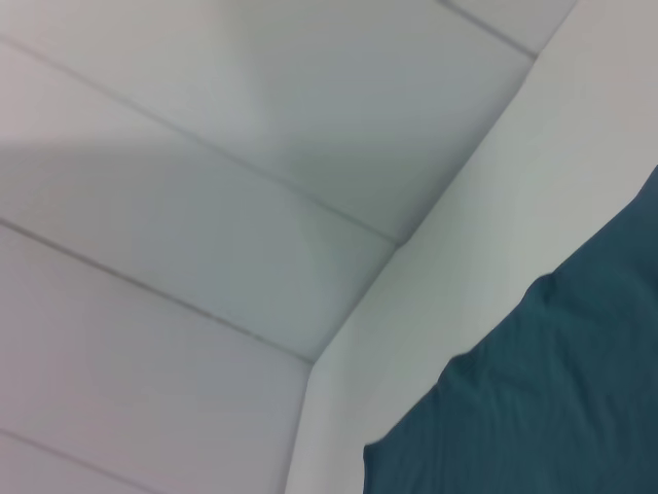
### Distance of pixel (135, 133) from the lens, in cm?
109.0

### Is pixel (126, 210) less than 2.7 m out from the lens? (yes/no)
yes

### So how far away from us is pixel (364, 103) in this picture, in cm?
98.2

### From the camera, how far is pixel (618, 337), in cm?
47.1

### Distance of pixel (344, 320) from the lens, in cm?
127.2

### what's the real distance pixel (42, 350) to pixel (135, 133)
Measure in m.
0.415

